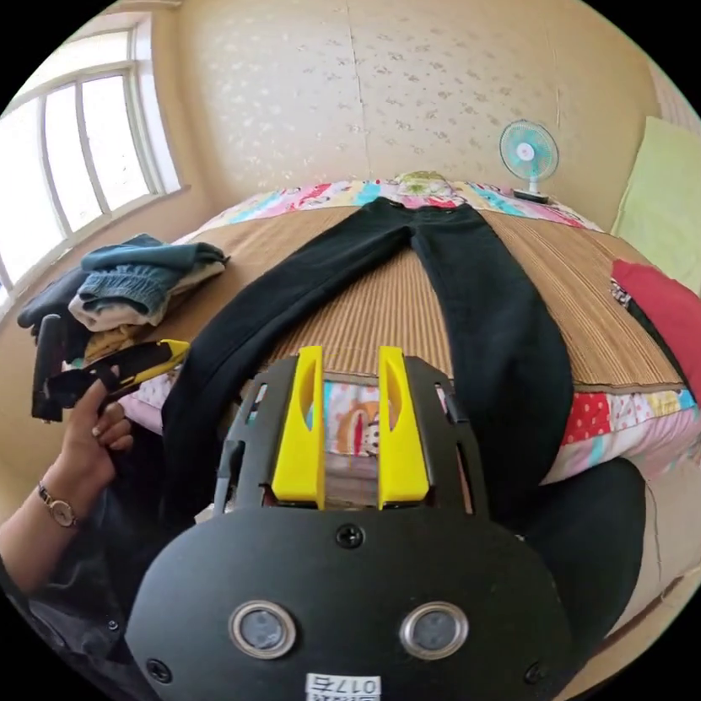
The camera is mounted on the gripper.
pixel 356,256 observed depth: 43 cm
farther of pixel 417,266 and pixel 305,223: pixel 305,223
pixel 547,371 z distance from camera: 18 cm
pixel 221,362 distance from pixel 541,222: 105 cm
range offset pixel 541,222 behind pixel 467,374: 42 cm
